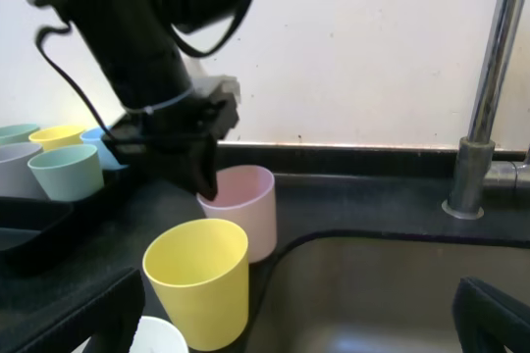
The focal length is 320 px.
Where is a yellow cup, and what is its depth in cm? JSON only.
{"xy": [195, 263], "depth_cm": 27.0}
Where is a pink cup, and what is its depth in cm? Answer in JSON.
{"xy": [254, 185], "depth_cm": 35.2}
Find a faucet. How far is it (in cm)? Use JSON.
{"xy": [478, 173], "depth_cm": 38.2}
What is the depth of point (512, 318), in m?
0.07
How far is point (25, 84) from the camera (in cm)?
53.9
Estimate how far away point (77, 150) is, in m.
0.44
